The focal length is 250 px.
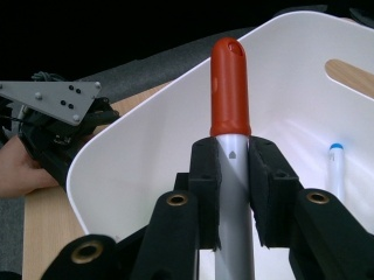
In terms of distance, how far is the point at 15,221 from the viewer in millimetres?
1091

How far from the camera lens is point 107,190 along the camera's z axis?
0.206m

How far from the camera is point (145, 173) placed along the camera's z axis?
23.8cm

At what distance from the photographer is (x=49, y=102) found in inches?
9.50

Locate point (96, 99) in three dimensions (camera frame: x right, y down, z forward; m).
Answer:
(-0.114, -0.051, 0.335)

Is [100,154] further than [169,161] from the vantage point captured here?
No

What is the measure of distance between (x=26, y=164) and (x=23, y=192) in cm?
3.9

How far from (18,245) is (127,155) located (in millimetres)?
1078

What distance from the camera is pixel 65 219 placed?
31.8 cm

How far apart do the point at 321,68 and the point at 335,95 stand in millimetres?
33

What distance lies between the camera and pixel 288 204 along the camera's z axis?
0.231 ft

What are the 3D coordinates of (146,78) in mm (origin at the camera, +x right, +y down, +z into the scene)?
(-195, -302, 1272)

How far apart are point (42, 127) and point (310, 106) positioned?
11.54 inches

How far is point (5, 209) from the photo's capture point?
1138 mm

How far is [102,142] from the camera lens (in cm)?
18.5

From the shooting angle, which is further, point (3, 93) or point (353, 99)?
point (353, 99)
